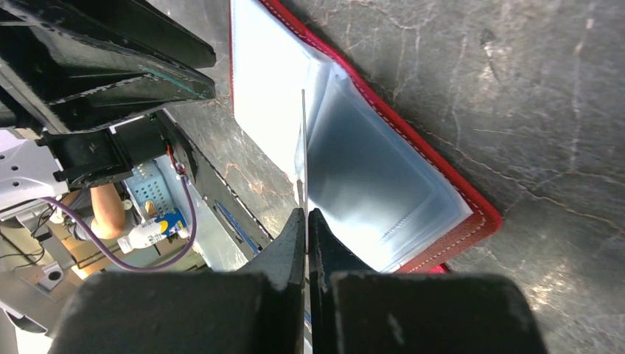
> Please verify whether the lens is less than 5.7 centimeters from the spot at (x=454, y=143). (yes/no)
No
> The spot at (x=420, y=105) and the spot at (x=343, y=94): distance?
Just about 0.032 meters.
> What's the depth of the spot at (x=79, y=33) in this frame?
0.135 meters, roughly.
